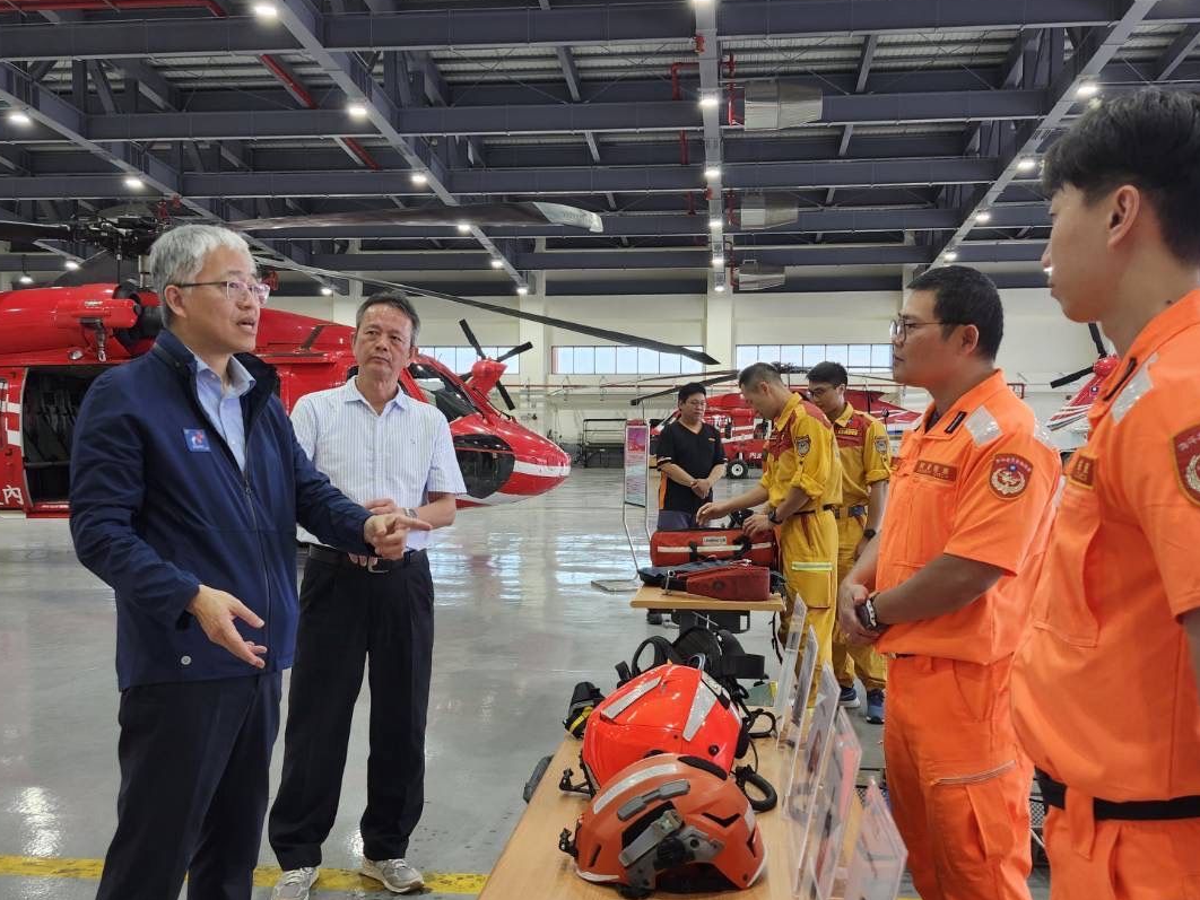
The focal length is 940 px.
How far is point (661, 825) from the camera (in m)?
1.595
